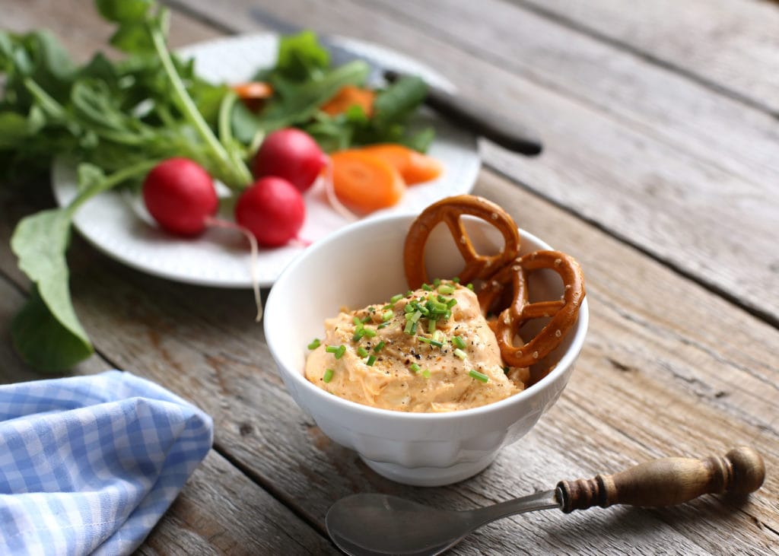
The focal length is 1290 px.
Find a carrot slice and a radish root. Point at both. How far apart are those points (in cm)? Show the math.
Carrot slice: pixel (408, 162), depth: about 60.1 cm
Radish root: pixel (252, 258), depth: about 55.7 cm
Gap in the image plane: about 8.1 cm
Depth gap = 60.1 - 55.7 = 4.4 cm
Distance = sqrt(gap in the image plane^2 + depth gap^2) = sqrt(8.1^2 + 4.4^2) = 9.2 cm
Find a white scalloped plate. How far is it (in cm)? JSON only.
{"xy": [230, 246], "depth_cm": 57.0}
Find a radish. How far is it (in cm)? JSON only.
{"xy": [192, 206], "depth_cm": 56.6}
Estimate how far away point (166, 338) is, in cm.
53.0
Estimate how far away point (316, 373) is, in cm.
44.8
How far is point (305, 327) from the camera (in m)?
0.473
